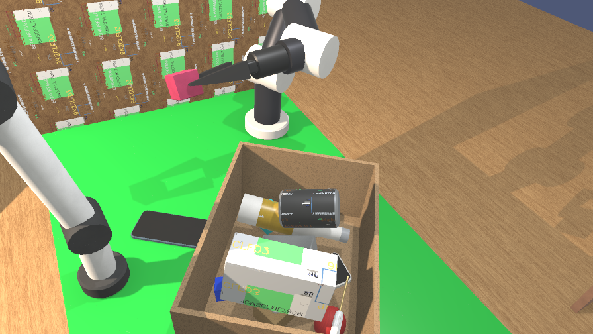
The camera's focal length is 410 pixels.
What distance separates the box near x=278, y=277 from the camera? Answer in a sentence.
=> I'd say 60.1 cm.
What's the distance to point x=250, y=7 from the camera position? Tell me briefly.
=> About 117.4 cm from the camera.
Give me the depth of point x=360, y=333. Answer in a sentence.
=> It's roughly 69.8 cm from the lens.
